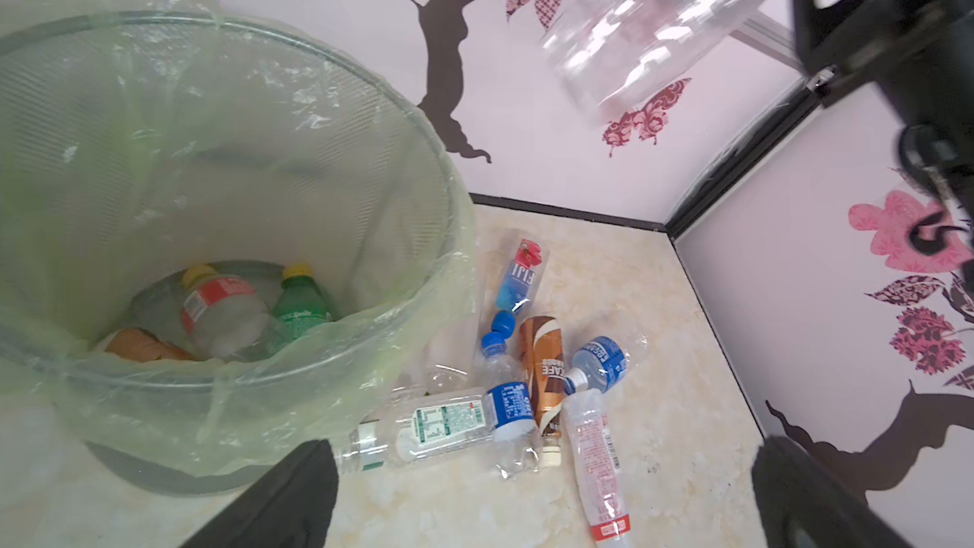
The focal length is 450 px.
Would turning the camera to the right make the bin located at (282, 143) drift toward the edge of the frame?
yes
With the gripper at the image centre, which of its sides is more likely to bump the red-labelled bottle located at (220, 308), left or right?
left
To push the bin located at (282, 143) off the nearer of the photo's left and right edges, which side of it do I poke, right or left?
right
If I push the red-labelled bottle located at (220, 308) from its right side, will it move away from the centre or toward the centre of the photo?
away from the centre
